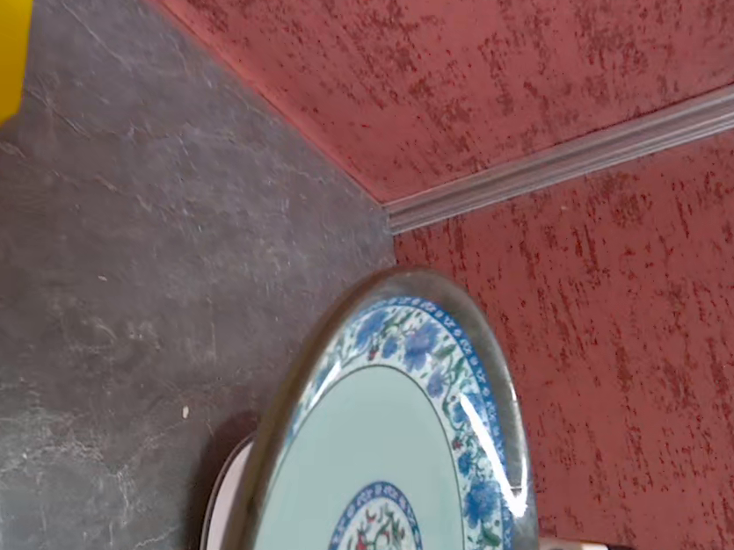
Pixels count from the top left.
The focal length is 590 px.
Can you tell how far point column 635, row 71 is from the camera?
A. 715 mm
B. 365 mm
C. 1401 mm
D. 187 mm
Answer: A
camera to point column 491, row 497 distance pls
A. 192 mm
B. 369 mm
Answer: A
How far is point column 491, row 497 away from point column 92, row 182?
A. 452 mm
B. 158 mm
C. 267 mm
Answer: C
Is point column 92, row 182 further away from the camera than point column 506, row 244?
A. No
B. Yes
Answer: A
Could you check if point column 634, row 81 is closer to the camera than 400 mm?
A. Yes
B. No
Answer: B
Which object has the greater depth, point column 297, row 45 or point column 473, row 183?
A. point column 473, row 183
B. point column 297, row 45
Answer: A
